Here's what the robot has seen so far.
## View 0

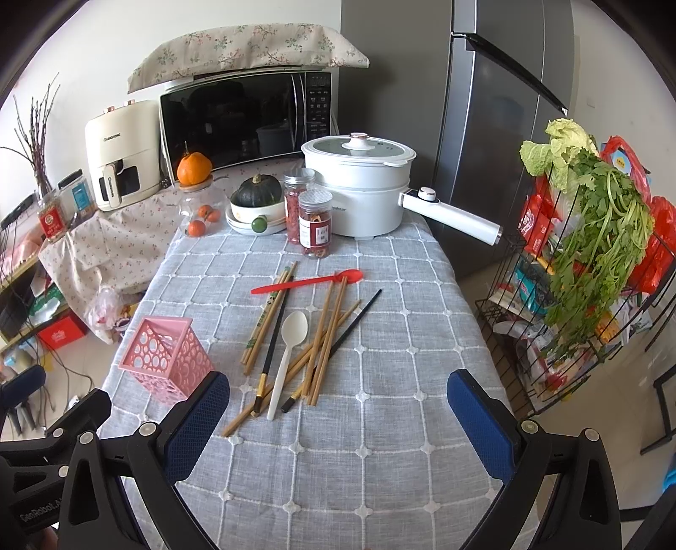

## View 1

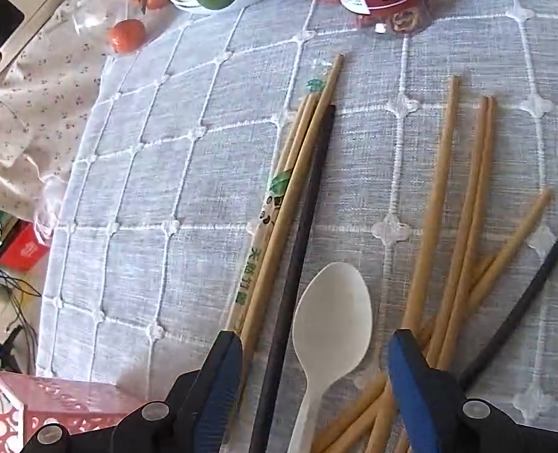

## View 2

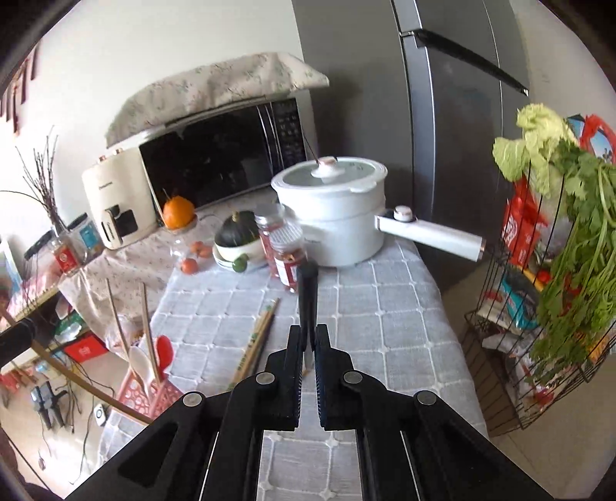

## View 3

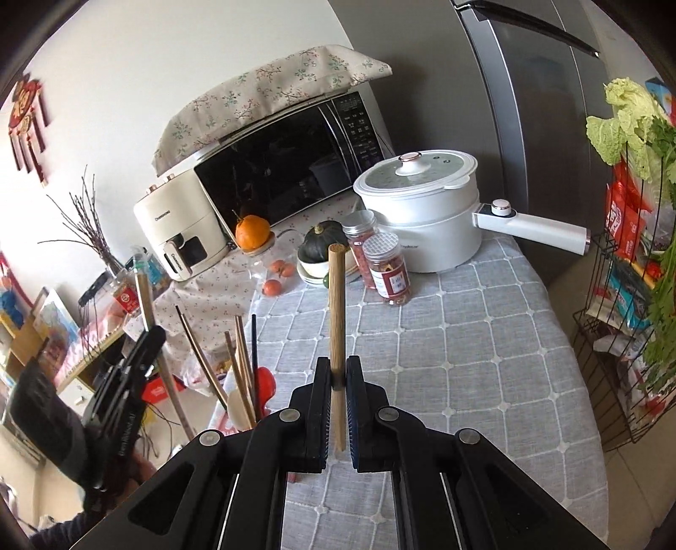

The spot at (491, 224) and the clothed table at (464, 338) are 191 mm apart.
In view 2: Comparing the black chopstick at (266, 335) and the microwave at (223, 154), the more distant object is the microwave.
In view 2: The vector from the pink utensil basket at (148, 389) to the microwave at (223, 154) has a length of 558 mm.
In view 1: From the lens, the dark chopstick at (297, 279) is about 182 mm away.
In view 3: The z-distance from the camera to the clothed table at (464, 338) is 345 mm.
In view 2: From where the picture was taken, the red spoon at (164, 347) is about 216 mm away.
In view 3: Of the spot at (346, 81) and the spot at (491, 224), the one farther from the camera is the spot at (346, 81).
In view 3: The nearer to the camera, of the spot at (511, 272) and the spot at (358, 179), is the spot at (511, 272).
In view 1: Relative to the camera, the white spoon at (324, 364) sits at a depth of 156 mm.
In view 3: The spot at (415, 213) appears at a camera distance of 373 mm.
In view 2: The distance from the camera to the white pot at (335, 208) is 389 mm.
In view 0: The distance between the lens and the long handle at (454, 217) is 427 mm.
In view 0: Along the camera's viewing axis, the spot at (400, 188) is 461 mm out.
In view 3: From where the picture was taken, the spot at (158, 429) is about 812 mm away.
